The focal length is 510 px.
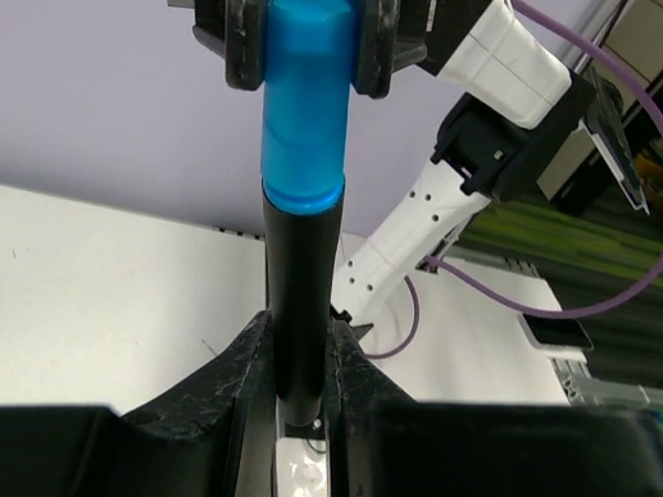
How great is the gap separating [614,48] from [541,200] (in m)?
0.99

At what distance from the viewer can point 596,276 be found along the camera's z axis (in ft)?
9.70

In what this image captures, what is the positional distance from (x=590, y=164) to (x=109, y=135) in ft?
10.55

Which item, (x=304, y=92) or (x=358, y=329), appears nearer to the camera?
(x=304, y=92)

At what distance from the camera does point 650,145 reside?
13.344ft

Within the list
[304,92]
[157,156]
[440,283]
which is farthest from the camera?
[440,283]

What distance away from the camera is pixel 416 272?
92.4 cm

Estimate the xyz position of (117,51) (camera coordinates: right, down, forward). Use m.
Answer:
(-0.274, -0.251, 0.645)

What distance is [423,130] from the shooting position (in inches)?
30.42

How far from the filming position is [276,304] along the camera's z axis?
117mm

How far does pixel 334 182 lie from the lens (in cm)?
9.6

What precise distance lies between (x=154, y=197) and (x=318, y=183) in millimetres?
764

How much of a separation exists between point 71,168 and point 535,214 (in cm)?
299.7

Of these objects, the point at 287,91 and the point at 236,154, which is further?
the point at 236,154

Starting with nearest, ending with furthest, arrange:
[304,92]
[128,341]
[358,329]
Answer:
[304,92] < [358,329] < [128,341]

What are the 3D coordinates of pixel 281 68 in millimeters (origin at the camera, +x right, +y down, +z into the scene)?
(-8, -29, 82)

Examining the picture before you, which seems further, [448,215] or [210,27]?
[448,215]

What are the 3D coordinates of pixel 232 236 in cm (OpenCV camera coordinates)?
(-15.9, -1.9, 81.1)

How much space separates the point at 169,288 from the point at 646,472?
0.70 meters

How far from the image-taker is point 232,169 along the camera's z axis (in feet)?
2.58

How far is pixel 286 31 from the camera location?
7.9cm

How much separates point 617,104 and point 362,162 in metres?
0.52

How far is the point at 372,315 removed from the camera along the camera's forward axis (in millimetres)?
555
